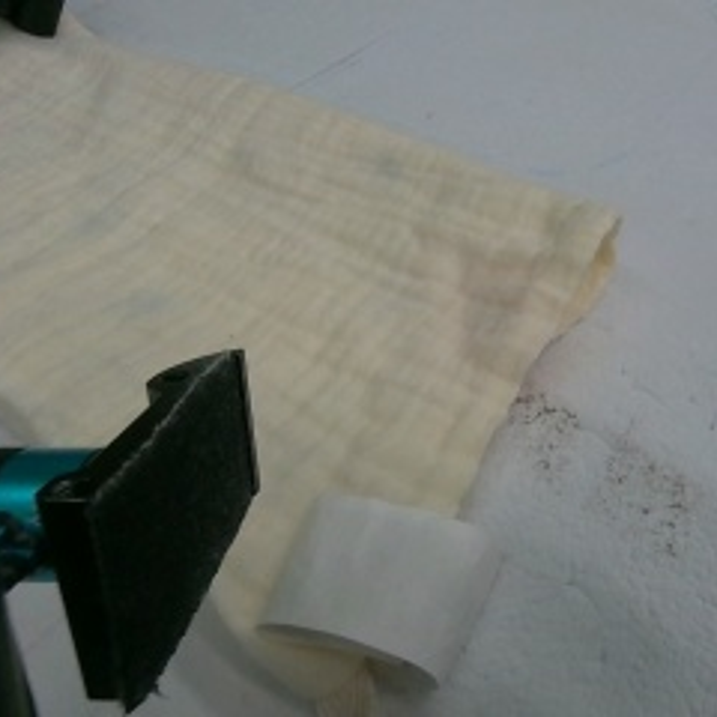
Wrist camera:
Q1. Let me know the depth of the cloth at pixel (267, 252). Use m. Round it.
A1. Around 0.20 m.

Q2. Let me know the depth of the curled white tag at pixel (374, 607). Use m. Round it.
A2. Around 0.12 m.

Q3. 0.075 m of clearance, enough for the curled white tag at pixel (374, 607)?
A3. Yes.

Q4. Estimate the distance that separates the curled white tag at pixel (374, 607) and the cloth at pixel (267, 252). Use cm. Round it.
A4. Around 12 cm.

